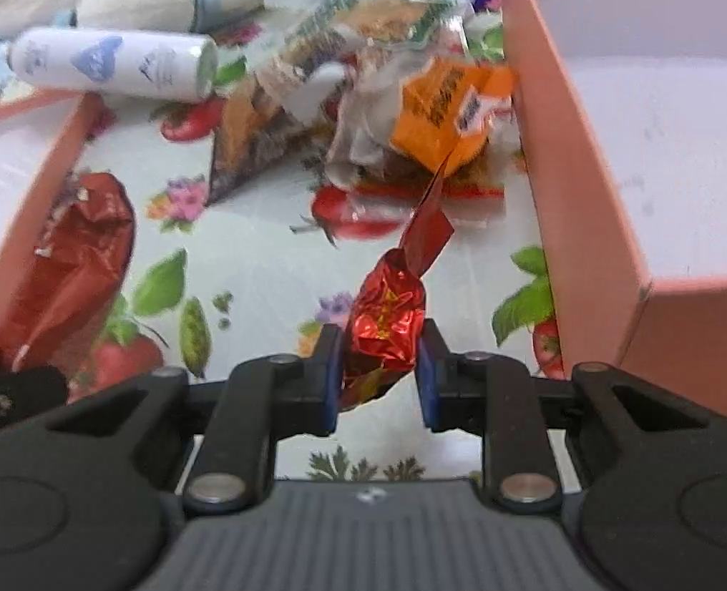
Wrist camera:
* **the spot at pixel (382, 369) depth estimate:** 13.1 cm.
* **the spot at pixel (340, 460) camera range:** 23.1 cm.
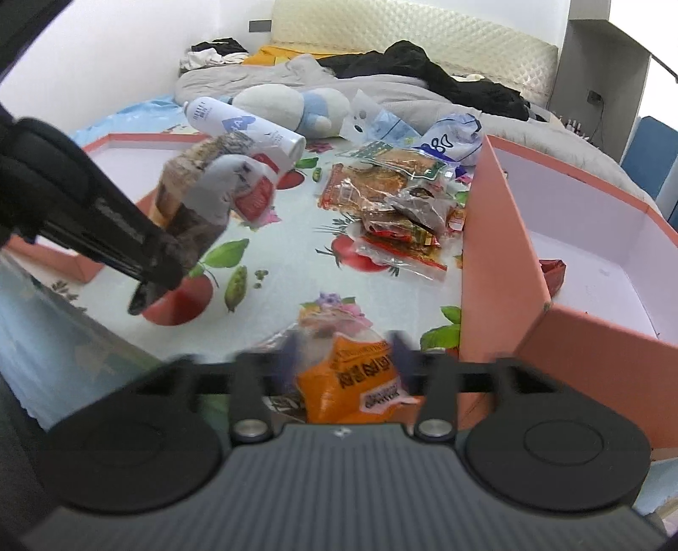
* **the spot at pixel (101, 104) depth estimate:** 104.3 cm.
* **the spot at pixel (215, 40) camera range:** 167.7 cm.
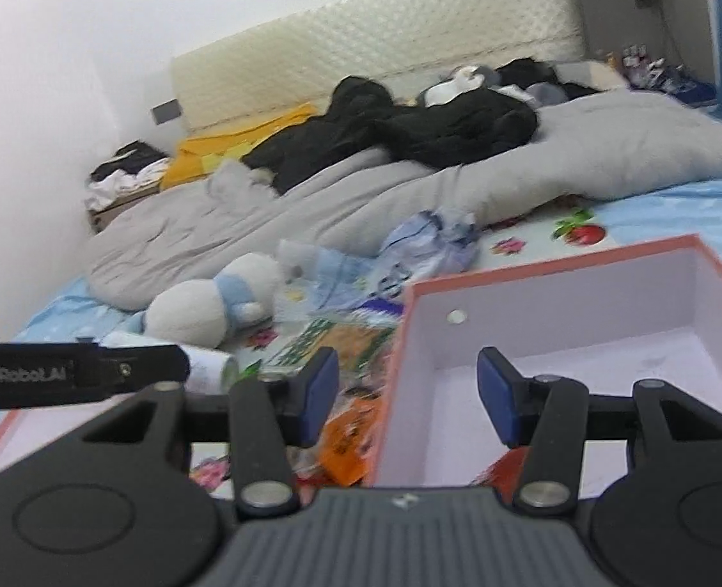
* **the spot at pixel (463, 419) depth estimate:** 45.7 cm.
* **the spot at pixel (110, 441) camera range:** 7.4 cm.
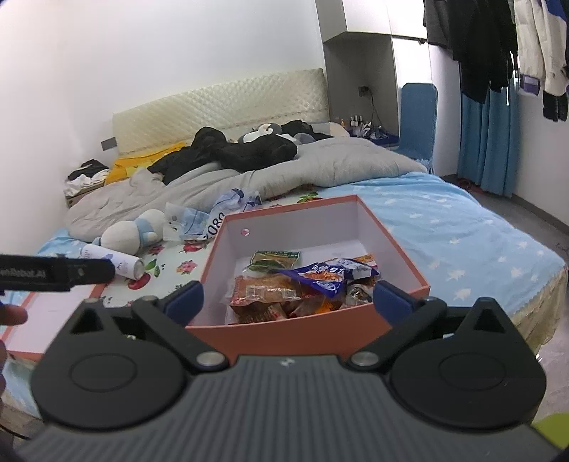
* **the spot at pixel (302, 114) depth estimate:** 202.4 cm.
* **the spot at pixel (321, 168) camera range:** 92.2 cm.
